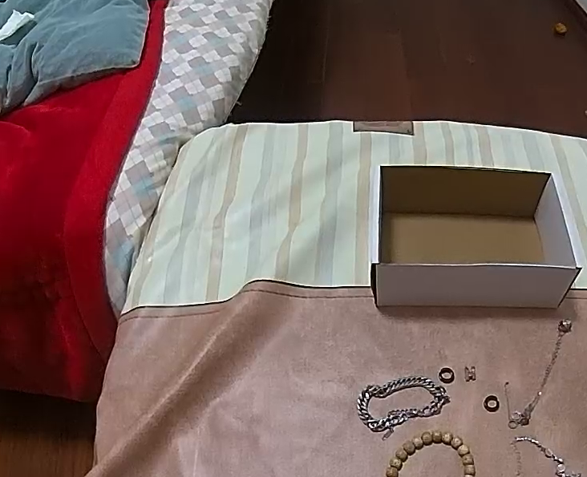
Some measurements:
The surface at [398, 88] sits 1.417 meters from the camera.
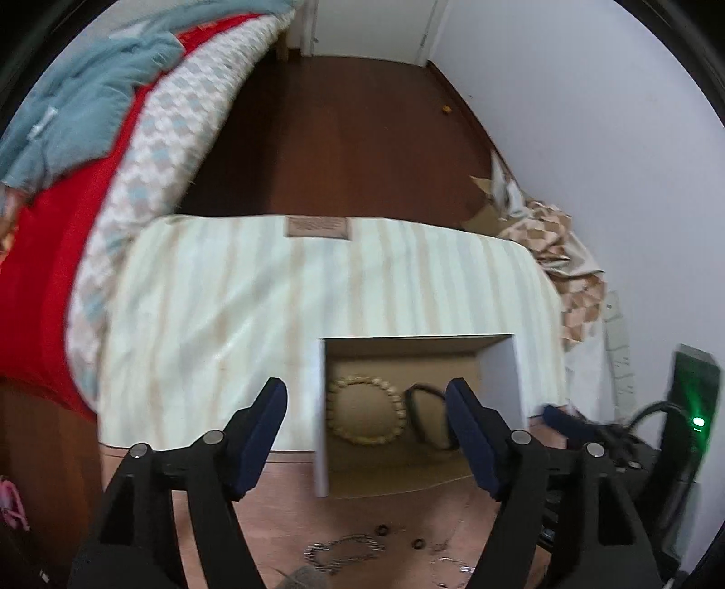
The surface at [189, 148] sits 0.350 meters from the camera.
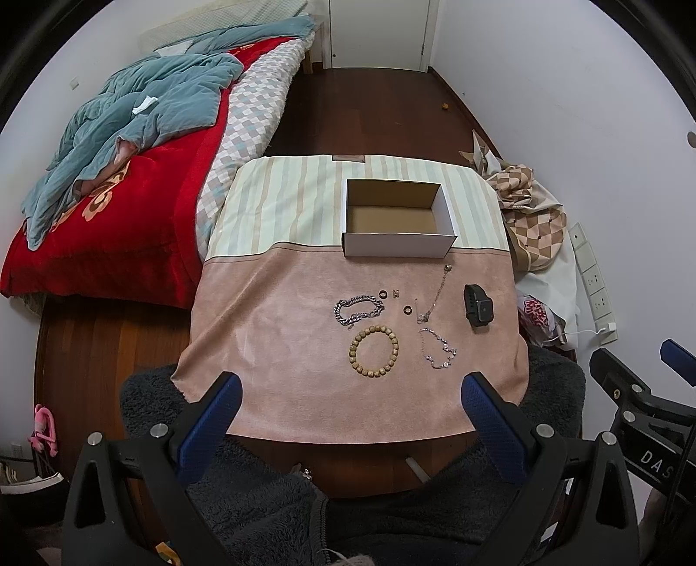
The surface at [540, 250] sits 0.723 meters from the camera.
